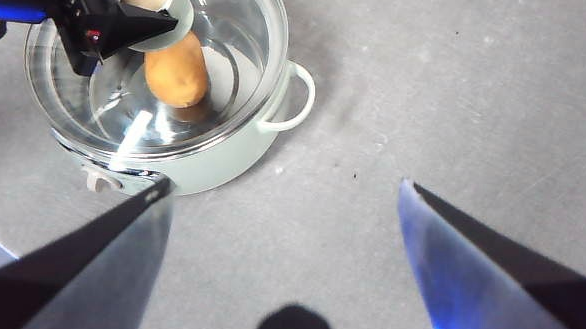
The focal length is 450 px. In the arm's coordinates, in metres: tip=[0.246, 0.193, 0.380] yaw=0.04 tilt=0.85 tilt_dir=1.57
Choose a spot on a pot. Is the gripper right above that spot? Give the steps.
Pot: at (229, 159)
Going straight down, the gripper lands at: (266, 293)
Error right in the picture ≈ -0.040 m
Error up in the picture ≈ 0.108 m
Picture right, in the arm's axes = (cos(yaw), sin(yaw)) = (cos(0.04), sin(0.04)) = (0.999, 0.040)
Picture up, in the arm's axes = (-sin(yaw), cos(yaw)) = (-0.040, 0.999)
Move = error right * picture right + error up * picture up = -0.040 * (0.999, 0.040) + 0.108 * (-0.040, 0.999) = (-0.044, 0.106) m
Goal = tip + move = (0.246, 0.193) + (-0.044, 0.106) = (0.202, 0.299) m
Distance to move = sqrt((-0.044)^2 + 0.106^2) = 0.115 m
Lined up (within 0.02 m)? 0.115 >= 0.02, so no
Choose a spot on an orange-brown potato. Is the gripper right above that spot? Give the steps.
Orange-brown potato: at (177, 72)
Going straight down, the gripper lands at: (266, 293)
Error right in the picture ≈ -0.095 m
Error up in the picture ≈ 0.192 m
Picture right, in the arm's axes = (cos(yaw), sin(yaw)) = (cos(0.04), sin(0.04)) = (0.999, 0.040)
Picture up, in the arm's axes = (-sin(yaw), cos(yaw)) = (-0.040, 0.999)
Move = error right * picture right + error up * picture up = -0.095 * (0.999, 0.040) + 0.192 * (-0.040, 0.999) = (-0.103, 0.188) m
Goal = tip + move = (0.246, 0.193) + (-0.103, 0.188) = (0.143, 0.381) m
Distance to move = sqrt((-0.103)^2 + 0.188^2) = 0.214 m
Lined up (within 0.02 m)? 0.214 >= 0.02, so no
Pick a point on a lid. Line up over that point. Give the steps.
Lid: at (239, 4)
Going straight down, the gripper lands at: (266, 293)
Error right in the picture ≈ -0.038 m
Error up in the picture ≈ 0.271 m
Picture right, in the arm's axes = (cos(yaw), sin(yaw)) = (cos(0.04), sin(0.04)) = (0.999, 0.040)
Picture up, in the arm's axes = (-sin(yaw), cos(yaw)) = (-0.040, 0.999)
Move = error right * picture right + error up * picture up = -0.038 * (0.999, 0.040) + 0.271 * (-0.040, 0.999) = (-0.049, 0.269) m
Goal = tip + move = (0.246, 0.193) + (-0.049, 0.269) = (0.197, 0.462) m
Distance to move = sqrt((-0.049)^2 + 0.269^2) = 0.273 m
Lined up before the move (within 0.02 m)? 0.273 >= 0.02, so no
